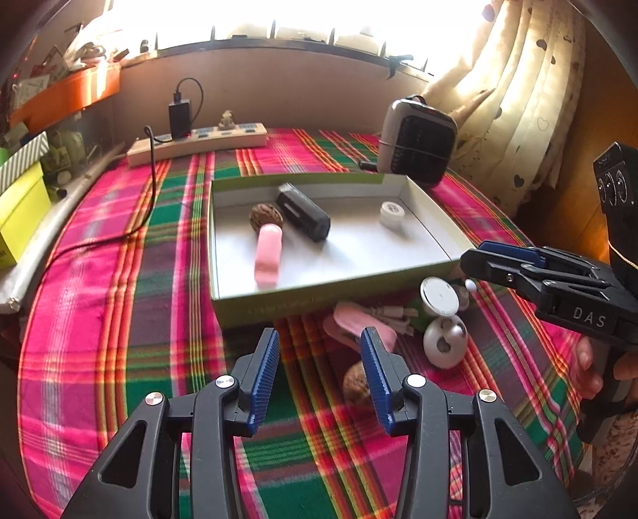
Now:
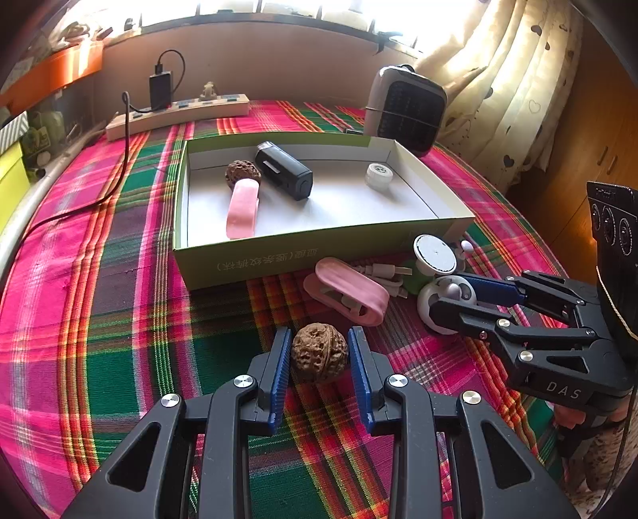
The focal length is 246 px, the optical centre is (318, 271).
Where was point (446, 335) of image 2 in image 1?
[447, 368]
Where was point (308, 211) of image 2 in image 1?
[325, 253]
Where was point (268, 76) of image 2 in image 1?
[283, 103]
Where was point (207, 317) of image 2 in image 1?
[239, 353]
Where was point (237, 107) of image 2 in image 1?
[255, 139]
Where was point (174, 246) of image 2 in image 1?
[212, 295]
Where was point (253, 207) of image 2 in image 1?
[277, 254]
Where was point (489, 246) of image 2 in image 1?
hidden
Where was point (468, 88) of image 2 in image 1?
[478, 111]
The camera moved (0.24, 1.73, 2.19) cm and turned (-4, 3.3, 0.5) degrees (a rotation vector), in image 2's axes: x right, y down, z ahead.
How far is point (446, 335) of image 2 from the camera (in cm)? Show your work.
Match in image 1: (447, 368)
Lens distortion: too large to triangulate
Depth by eye: about 14.9 cm
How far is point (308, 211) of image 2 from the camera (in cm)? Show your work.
Match in image 1: (325, 253)
Lens distortion: small
With the camera's turn undone = (325, 253) rotated by (4, -3.3, -0.5) degrees = (311, 236)
Disparity in y = 236 - 211 = 25 px
Pixels from centre = 236 - 271 = -35 px
Depth = (focal length * move down - pixels from centre * move ahead) / disparity = (246 * 1.73 - (-35) * 2.19) / 25 = (425.58 - (-76.65)) / 25 = 502.23 / 25 = 20.1 cm
